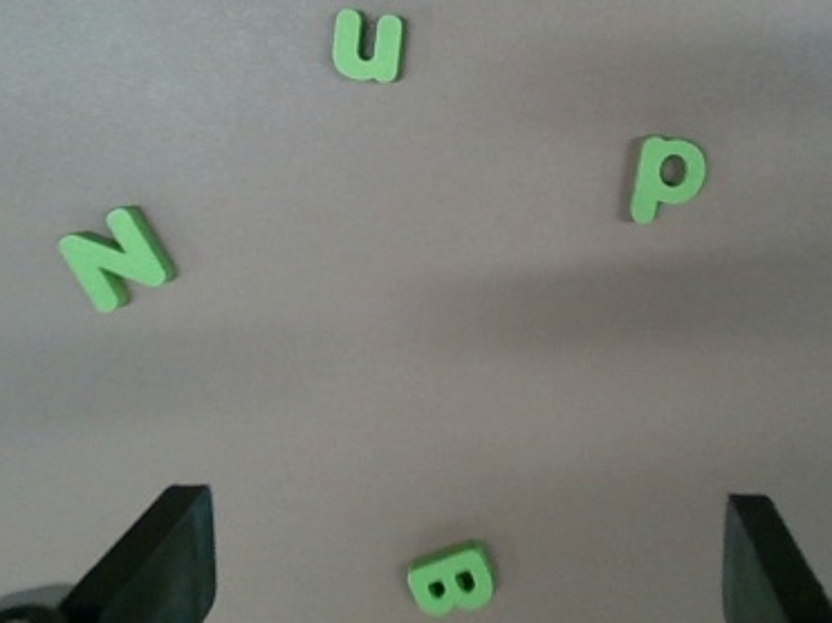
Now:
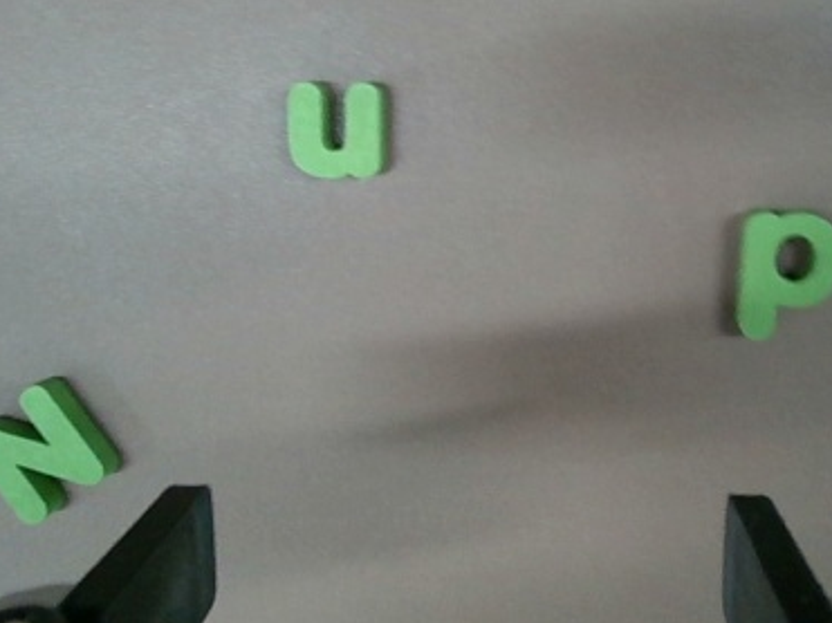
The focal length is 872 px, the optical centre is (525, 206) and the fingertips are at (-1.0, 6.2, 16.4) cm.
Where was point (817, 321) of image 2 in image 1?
[683, 213]
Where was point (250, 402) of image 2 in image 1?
[279, 238]
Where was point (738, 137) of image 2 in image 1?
[645, 85]
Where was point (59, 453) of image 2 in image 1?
[133, 260]
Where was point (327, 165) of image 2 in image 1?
[358, 70]
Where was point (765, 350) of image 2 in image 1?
[646, 230]
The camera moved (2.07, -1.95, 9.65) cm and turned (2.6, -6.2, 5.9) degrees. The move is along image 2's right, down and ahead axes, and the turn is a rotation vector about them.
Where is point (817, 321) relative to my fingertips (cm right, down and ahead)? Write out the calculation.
In image 1: (683, 213)
Lens distortion: small
Without the rotation = (683, 213) rotated by (-2.6, 6.2, -5.9) degrees = (785, 232)
Parallax in y = 232 - 321 = -89 px
Pixels from centre = 232 - 206 = 26 px
Depth = (focal length × move down - pixels from centre × move ahead) / parallax = (872 × (-1.95) - 26 × 9.65) / (-89) = (-1700.4 - 250.9) / (-89) = -1951.3 / (-89) = 21.9 cm
Right of the camera = (x - centre x) × depth / focal length = (817 - 525) × 21.9 / 872 = 7.3 cm
Down from the camera = (y - centre y) × depth / focal length = (321 - 206) × 21.9 / 872 = 2.9 cm
From the fingertips = (right, down, depth) - fingertips = (7.3, 2.9, 21.9) - (-1.0, 6.2, 16.4) = (8.3, -3.3, 5.5) cm
Between the fingers? no
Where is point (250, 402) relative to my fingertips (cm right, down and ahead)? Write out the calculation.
In image 1: (279, 238)
Lens distortion: small
Without the rotation = (279, 238) rotated by (-2.6, 6.2, -5.9) degrees = (384, 296)
Parallax in x = 384 - 250 = 134 px
Pixels from centre = 384 - 525 = -141 px
Depth = (focal length × move right - pixels from centre × move ahead) / parallax = (872 × 2.07 - (-141) × 9.65) / 134 = (1805.04 - (-1360.65)) / 134 = 3165.69 / 134 = 23.6 cm
Right of the camera = (x - centre x) × depth / focal length = (250 - 525) × 23.6 / 872 = -7.4 cm
Down from the camera = (y - centre y) × depth / focal length = (402 - 206) × 23.6 / 872 = 5.3 cm
From the fingertips = (right, down, depth) - fingertips = (-7.4, 5.3, 23.6) - (-1.0, 6.2, 16.4) = (-6.4, -0.9, 7.2) cm
Between the fingers? no
